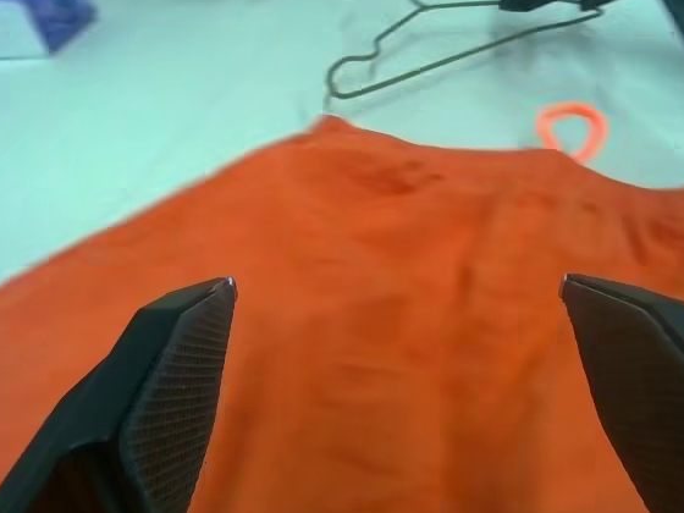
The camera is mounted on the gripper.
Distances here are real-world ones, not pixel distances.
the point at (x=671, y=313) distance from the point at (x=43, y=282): 25.6 cm
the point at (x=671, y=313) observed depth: 7.1 cm
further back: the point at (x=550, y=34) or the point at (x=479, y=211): The point at (x=550, y=34)
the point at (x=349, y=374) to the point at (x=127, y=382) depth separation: 11.8 cm
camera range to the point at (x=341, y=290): 20.6 cm
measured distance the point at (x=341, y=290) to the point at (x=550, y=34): 35.9 cm
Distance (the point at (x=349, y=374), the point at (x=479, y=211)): 11.0 cm
